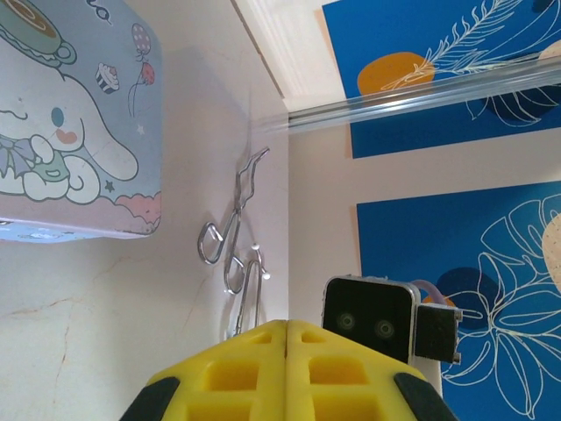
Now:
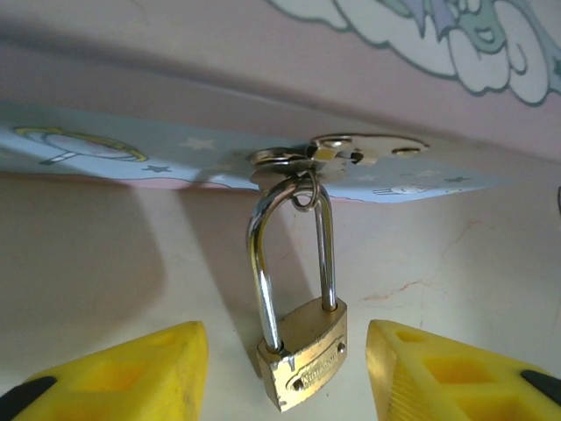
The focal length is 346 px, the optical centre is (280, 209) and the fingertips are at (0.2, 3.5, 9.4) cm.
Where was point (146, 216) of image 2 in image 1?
out of view
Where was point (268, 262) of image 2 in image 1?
out of view
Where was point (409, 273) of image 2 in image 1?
[60, 293]
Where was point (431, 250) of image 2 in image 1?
[82, 276]
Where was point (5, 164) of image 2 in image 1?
out of view
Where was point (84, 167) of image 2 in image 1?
out of view
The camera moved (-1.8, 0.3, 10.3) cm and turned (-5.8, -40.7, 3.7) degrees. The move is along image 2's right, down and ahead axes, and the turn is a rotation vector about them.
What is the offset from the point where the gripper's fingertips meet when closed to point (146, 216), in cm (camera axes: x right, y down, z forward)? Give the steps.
Same point in image 1: out of view, so can't triangulate
Depth by eye ~ 9.9 cm
Right of the camera = (x - centre x) * depth / focal length = (146 - 280) * 9.9 / 346 = -3.8 cm
Down from the camera = (y - centre y) * depth / focal length = (216 - 209) * 9.9 / 346 = 0.2 cm
From the fingertips = (right, down, depth) - fingertips = (-3.8, 0.2, 9.9) - (0.2, 3.5, 9.4) = (-4.0, -3.3, 0.5) cm
Between the fingers? no
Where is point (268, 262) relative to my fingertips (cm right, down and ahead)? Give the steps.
Same point in image 1: out of view, so can't triangulate
Depth by eye ~ 11.7 cm
Right of the camera = (x - centre x) * depth / focal length = (268 - 280) * 11.7 / 346 = -0.4 cm
Down from the camera = (y - centre y) * depth / focal length = (262 - 209) * 11.7 / 346 = 1.8 cm
From the fingertips = (right, down, depth) - fingertips = (-0.4, 1.8, 11.7) - (0.2, 3.5, 9.4) = (-0.6, -1.7, 2.3) cm
Between the fingers? no
